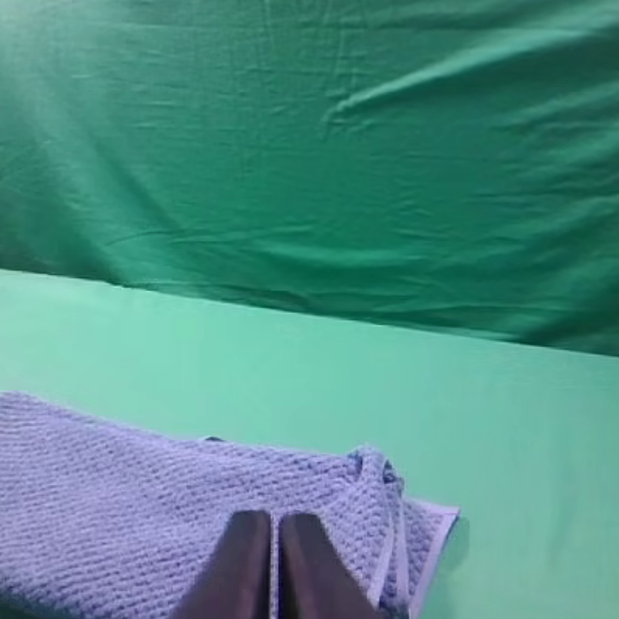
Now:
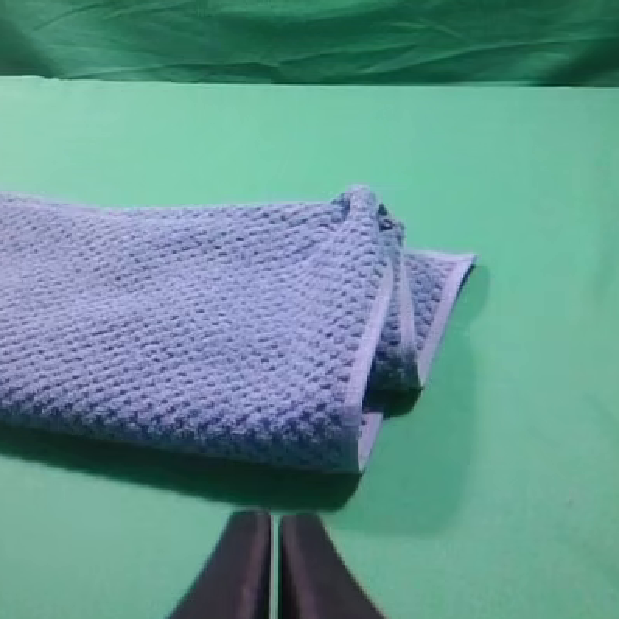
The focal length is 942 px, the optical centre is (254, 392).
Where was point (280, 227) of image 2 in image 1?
[307, 474]
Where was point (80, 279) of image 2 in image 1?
[147, 504]
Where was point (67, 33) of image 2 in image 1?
[132, 248]
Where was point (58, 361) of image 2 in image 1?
[130, 583]
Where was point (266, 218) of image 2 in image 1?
[296, 465]
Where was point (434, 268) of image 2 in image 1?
[426, 520]
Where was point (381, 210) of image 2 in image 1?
[386, 466]
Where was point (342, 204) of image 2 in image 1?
[356, 459]
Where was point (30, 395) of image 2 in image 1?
[108, 613]
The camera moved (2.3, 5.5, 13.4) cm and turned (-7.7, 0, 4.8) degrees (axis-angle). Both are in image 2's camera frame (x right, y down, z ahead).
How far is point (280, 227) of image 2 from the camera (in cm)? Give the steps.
In image 1: (307, 474)
Lens distortion: small
Without the rotation = (307, 474) rotated by (7.7, 0, -4.8) degrees = (308, 343)
Shift in y = 343 - 227 = 116 px
Pixels from centre = 343 - 392 = -49 px
Depth = (focal length * move down - pixels from centre * move ahead) / shift = (942 * 5.5 - (-49) * 13.4) / 116 = (5181 - (-656.6)) / 116 = 5837.6 / 116 = 50.3 cm
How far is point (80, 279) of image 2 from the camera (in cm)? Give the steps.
In image 1: (147, 504)
Lens distortion: small
Without the rotation = (147, 504) rotated by (7.7, 0, -4.8) degrees = (152, 386)
Shift in y = 386 - 279 = 107 px
Pixels from centre = 386 - 392 = -6 px
Depth = (focal length * move down - pixels from centre * move ahead) / shift = (942 * 5.5 - (-6) * 13.4) / 107 = (5181 - (-80.4)) / 107 = 5261.4 / 107 = 49.2 cm
